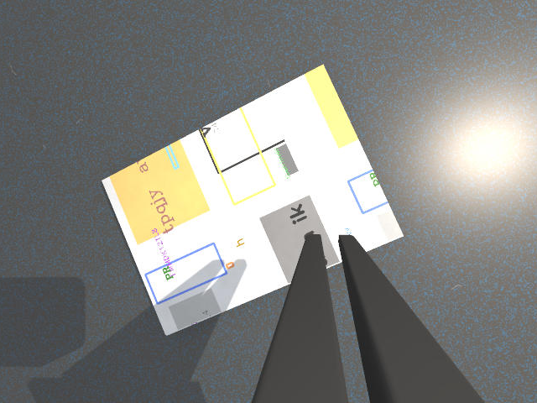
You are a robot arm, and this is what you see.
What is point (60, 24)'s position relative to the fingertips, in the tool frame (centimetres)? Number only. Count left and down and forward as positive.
[24.4, -10.7, 21.9]
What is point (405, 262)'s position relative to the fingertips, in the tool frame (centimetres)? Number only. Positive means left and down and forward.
[-7.4, 7.4, 8.4]
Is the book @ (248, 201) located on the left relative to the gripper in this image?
Yes
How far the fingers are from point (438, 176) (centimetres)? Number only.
14.7
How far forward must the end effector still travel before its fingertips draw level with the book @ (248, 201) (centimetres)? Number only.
11.4
